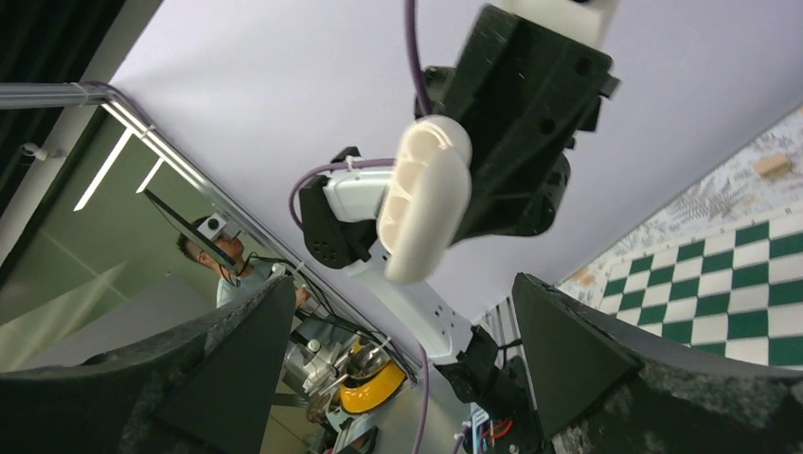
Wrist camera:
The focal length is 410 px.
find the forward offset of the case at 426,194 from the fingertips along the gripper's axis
0.8in forward.
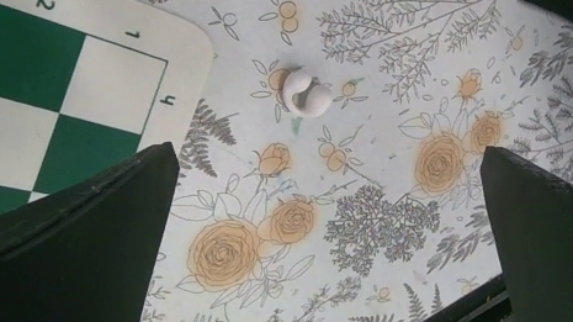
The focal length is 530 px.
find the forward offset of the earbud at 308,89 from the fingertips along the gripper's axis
4.1in forward.
